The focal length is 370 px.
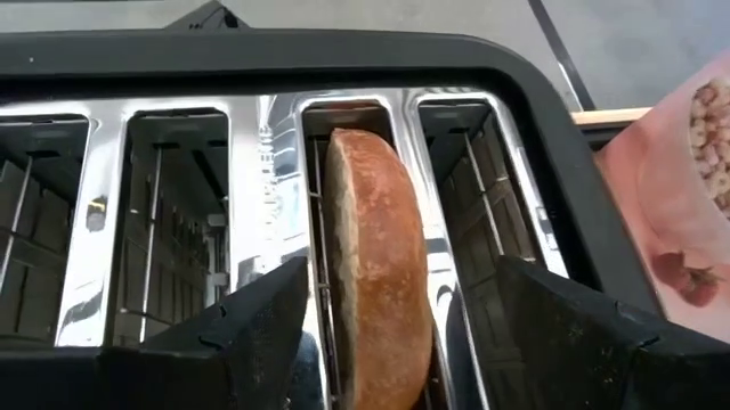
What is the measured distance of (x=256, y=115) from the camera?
0.448 feet

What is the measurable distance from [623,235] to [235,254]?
132 mm

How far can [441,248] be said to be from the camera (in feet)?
0.410

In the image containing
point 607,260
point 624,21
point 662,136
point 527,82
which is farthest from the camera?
point 624,21

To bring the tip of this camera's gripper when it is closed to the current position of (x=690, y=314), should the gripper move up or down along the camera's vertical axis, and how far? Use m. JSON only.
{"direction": "down", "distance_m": 0.057}

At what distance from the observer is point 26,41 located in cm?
12.6

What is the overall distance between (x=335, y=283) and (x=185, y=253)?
103mm

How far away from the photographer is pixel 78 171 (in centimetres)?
14.7

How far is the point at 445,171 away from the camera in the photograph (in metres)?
0.194

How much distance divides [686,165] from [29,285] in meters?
0.386

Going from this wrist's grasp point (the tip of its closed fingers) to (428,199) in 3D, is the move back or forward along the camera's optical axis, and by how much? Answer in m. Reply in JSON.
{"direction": "forward", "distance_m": 0.023}

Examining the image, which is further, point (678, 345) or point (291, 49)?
point (291, 49)

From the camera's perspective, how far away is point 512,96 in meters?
0.151

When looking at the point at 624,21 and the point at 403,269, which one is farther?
the point at 624,21

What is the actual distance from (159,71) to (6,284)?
0.090 m

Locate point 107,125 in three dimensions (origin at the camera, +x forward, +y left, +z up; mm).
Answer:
(126, 90, 29)

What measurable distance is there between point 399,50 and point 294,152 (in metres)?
0.059

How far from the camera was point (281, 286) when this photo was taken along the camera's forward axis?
3.23 inches

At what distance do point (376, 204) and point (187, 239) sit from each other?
12.8cm

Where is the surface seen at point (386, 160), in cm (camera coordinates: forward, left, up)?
(11.7, -0.6, 1.6)

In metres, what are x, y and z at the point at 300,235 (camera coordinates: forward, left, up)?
(0.122, 0.022, -0.008)

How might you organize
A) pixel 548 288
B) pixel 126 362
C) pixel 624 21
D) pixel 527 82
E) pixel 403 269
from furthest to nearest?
pixel 624 21 → pixel 527 82 → pixel 403 269 → pixel 548 288 → pixel 126 362

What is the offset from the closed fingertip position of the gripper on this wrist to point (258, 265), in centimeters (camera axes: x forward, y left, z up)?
(0.7, 4.5, 0.1)

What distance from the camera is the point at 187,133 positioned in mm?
143

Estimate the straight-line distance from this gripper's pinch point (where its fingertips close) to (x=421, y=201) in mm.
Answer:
32

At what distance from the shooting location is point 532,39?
177.8 cm

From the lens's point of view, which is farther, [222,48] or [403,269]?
[222,48]
